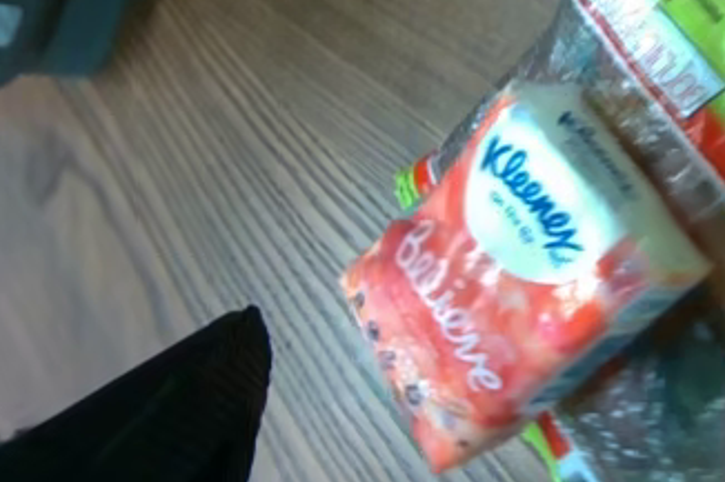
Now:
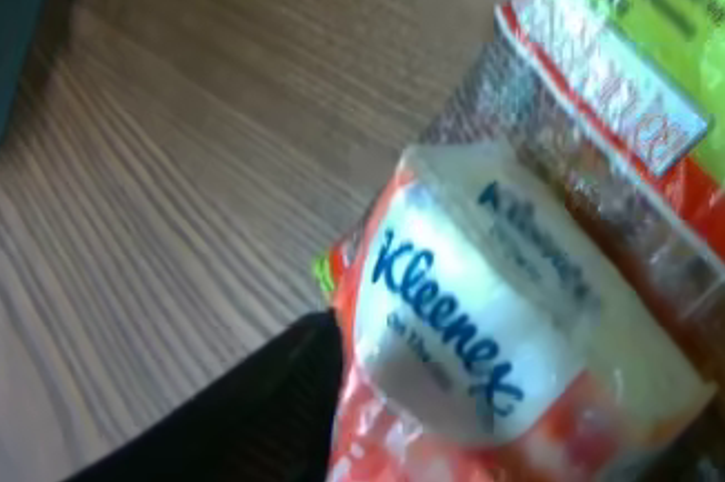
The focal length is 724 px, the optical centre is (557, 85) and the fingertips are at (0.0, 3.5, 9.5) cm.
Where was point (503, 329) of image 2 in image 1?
[574, 206]
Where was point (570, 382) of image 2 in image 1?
[617, 243]
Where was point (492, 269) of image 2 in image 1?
[569, 165]
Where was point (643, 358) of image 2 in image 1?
[664, 235]
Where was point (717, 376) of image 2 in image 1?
[715, 259]
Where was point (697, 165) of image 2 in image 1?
[712, 114]
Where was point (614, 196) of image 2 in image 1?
[651, 132]
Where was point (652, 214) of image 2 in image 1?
[677, 146]
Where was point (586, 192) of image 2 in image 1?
[629, 127]
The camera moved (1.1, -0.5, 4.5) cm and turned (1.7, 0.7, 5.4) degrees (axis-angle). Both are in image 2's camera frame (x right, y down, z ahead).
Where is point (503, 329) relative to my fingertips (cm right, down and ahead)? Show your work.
Same point in image 1: (574, 206)
Lens distortion: small
With the camera's turn undone = (574, 206) rotated by (-1.7, -0.7, -5.4) degrees = (578, 226)
Parallax in y = 226 - 329 = -103 px
Pixels from centre = 226 - 85 = 141 px
Depth = (focal length * move down - pixels from centre * move ahead) / parallax = (724 * (-0.5) - 141 * 4.5) / (-103) = (-362 - 634.5) / (-103) = -996.5 / (-103) = 9.7 cm
Right of the camera = (x - centre x) * depth / focal length = (503 - 557) * 9.7 / 724 = -0.7 cm
Down from the camera = (y - centre y) * depth / focal length = (329 - 85) * 9.7 / 724 = 3.3 cm
Offset = (right, down, depth) - fingertips = (-0.7, 3.3, 9.7) - (0.0, 3.5, 9.5) = (-0.7, -0.2, 0.2) cm
If I closed now, would that point be between the fingertips? yes
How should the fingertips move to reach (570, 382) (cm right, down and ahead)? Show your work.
Same point in image 1: (617, 243)
Lens distortion: small
With the camera's turn undone = (617, 243) rotated by (-1.7, -0.7, -5.4) degrees = (624, 259)
Parallax in y = 259 - 382 = -123 px
Pixels from centre = 259 - 85 = 174 px
Depth = (focal length * move down - pixels from centre * move ahead) / parallax = (724 * (-0.5) - 174 * 4.5) / (-123) = (-362 - 783) / (-123) = -1145 / (-123) = 9.3 cm
Right of the camera = (x - centre x) * depth / focal length = (570 - 557) * 9.3 / 724 = 0.2 cm
Down from the camera = (y - centre y) * depth / focal length = (382 - 85) * 9.3 / 724 = 3.8 cm
Offset = (right, down, depth) - fingertips = (0.2, 3.8, 9.3) - (0.0, 3.5, 9.5) = (0.2, 0.3, -0.2) cm
If I closed now, would that point be between the fingertips? yes
